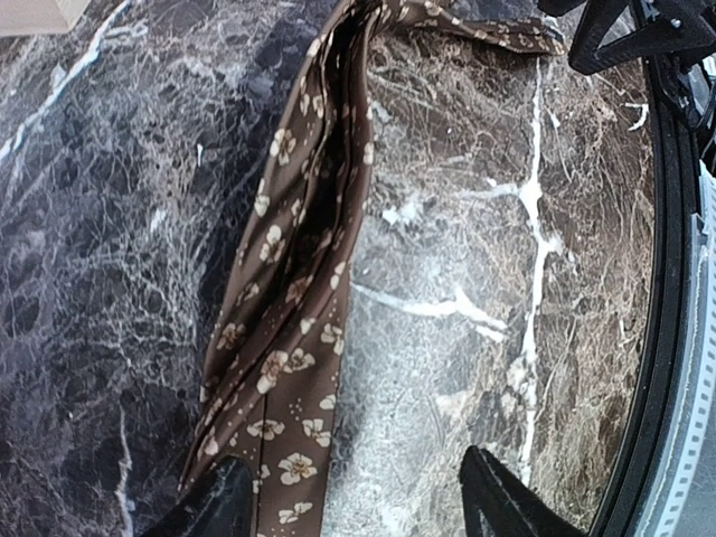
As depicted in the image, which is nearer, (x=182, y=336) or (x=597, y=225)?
(x=182, y=336)

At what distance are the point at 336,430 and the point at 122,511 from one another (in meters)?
0.089

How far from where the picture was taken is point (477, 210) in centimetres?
16.0

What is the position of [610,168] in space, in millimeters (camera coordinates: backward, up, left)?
(-192, 62, -160)

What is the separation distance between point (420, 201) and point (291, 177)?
0.183ft

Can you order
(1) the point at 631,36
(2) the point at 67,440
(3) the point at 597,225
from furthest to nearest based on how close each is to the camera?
(3) the point at 597,225 → (1) the point at 631,36 → (2) the point at 67,440

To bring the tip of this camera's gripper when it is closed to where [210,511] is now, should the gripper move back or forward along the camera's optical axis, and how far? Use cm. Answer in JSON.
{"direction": "back", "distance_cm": 2.9}

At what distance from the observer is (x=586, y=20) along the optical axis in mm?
128

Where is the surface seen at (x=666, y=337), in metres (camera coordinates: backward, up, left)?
(-0.188, -0.044, -0.206)

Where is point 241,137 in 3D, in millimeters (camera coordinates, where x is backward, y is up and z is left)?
(-138, 51, 41)

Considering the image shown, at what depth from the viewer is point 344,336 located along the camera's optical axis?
13.7 cm

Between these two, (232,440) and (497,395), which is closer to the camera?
(232,440)

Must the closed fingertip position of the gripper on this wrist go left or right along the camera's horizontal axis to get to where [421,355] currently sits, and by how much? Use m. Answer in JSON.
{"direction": "right", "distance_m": 0.025}

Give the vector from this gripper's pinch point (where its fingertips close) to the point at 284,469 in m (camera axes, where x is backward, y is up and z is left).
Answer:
(-0.032, -0.017, 0.025)

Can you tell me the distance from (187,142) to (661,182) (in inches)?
11.78

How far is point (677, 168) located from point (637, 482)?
235mm

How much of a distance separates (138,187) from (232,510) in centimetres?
11.4

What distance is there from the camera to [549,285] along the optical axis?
16.5 cm

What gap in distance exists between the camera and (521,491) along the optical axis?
0.215ft

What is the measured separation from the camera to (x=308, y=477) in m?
0.126

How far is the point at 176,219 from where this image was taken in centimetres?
12.8

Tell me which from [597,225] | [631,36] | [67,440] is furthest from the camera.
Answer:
[597,225]

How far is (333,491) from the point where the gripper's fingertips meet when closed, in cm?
4.6

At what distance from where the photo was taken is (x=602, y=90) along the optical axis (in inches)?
8.08

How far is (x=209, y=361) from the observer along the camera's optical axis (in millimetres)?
119

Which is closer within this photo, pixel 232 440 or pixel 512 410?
pixel 232 440

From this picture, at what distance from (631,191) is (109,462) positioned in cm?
30.5
